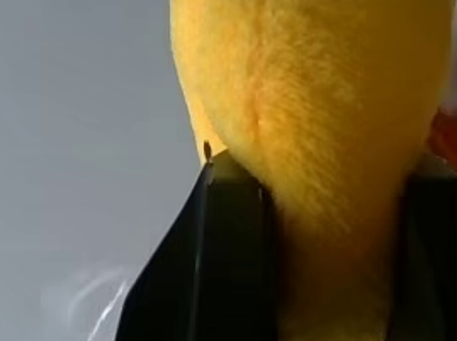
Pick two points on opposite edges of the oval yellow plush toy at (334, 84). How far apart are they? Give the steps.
Physical size: about 3.2 cm
Endpoints: (182, 84), (442, 84)
Size in the image = 442 - 182 = 260 px
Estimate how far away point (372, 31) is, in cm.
7.4
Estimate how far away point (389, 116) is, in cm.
7.5
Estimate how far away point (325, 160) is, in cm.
7.3
